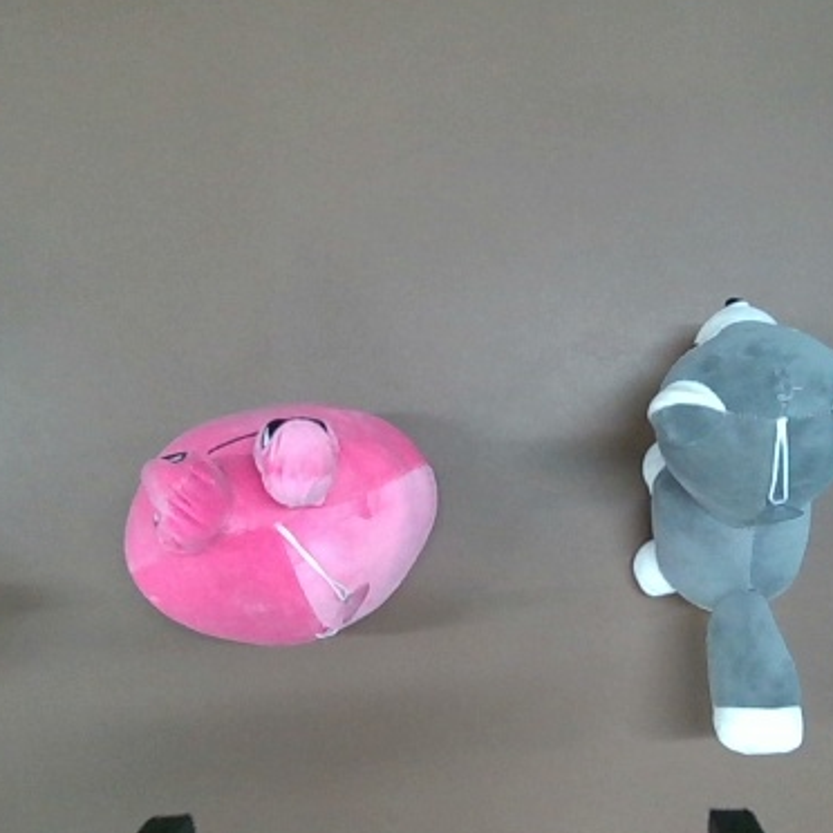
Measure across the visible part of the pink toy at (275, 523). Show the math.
Real size ~ 17.7 cm
Endpoints: (128, 523), (433, 523)
Apparent size = 433 - 128 = 305 px
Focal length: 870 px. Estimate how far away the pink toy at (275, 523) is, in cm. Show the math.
Distance from the camera = focal length * real size / apparent size = 870 * 17.7 / 305 = 50.5 cm
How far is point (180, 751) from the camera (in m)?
0.626
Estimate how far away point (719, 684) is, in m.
0.527
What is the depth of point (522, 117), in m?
0.602
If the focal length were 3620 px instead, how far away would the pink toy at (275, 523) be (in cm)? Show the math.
Distance from the camera = focal length * real size / apparent size = 3620 * 17.7 / 305 = 210.1 cm
